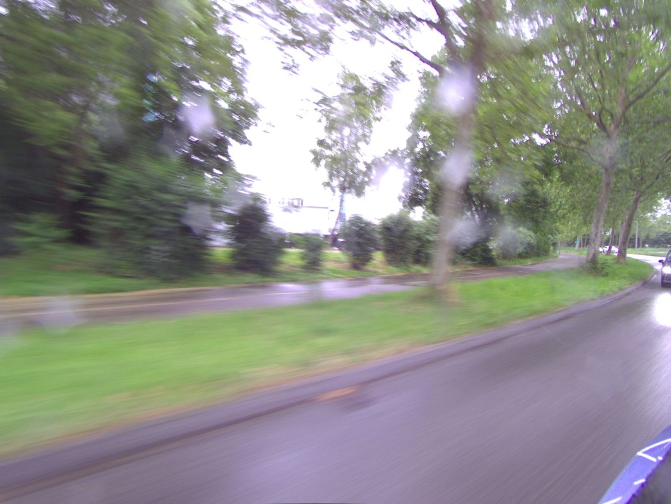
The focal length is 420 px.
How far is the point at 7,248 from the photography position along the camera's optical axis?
39.5ft

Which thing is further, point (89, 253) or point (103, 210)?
point (89, 253)

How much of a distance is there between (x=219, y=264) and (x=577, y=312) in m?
10.9

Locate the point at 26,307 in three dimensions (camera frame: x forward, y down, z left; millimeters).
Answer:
(8014, 1054, 6146)

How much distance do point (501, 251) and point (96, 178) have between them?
91.5 ft

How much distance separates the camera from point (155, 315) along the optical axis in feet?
25.3

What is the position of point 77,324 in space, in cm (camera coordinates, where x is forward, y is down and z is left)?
(623, 108, 396)

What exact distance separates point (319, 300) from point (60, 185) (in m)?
11.8

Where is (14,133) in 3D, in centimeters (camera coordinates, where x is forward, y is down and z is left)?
(1269, -361, 1018)

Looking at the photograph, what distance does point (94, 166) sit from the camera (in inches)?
621

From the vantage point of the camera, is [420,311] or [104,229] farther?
[104,229]

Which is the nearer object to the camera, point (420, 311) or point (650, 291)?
point (420, 311)

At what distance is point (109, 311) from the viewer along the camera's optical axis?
25.9 ft

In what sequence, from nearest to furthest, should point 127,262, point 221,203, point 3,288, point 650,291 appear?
point 3,288 → point 127,262 → point 221,203 → point 650,291

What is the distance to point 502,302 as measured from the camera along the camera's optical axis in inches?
397

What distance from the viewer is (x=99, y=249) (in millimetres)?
11001

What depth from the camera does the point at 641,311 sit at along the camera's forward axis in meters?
10.8

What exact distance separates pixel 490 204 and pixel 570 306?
832 inches

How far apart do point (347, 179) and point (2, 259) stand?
81.4 ft

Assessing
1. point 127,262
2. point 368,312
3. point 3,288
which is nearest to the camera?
point 368,312

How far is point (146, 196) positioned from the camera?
11.4 meters

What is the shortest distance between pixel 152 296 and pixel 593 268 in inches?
778

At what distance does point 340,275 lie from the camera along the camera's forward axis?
16080mm
